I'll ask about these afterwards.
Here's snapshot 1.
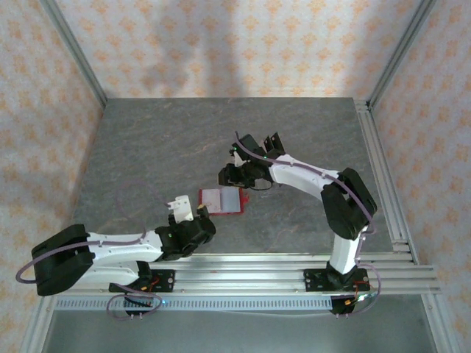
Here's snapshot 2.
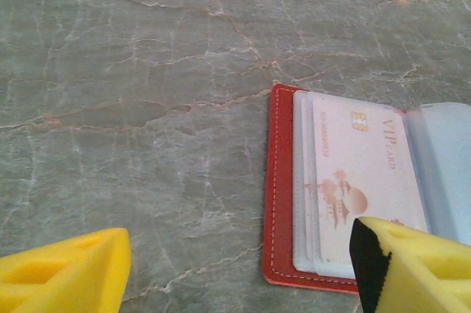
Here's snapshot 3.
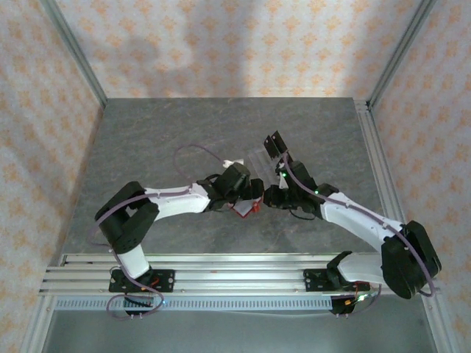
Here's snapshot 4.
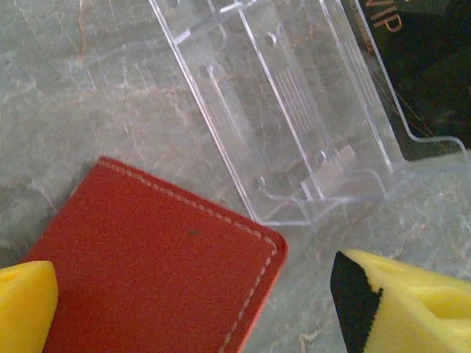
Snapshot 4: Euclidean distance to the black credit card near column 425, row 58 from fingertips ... 5 in
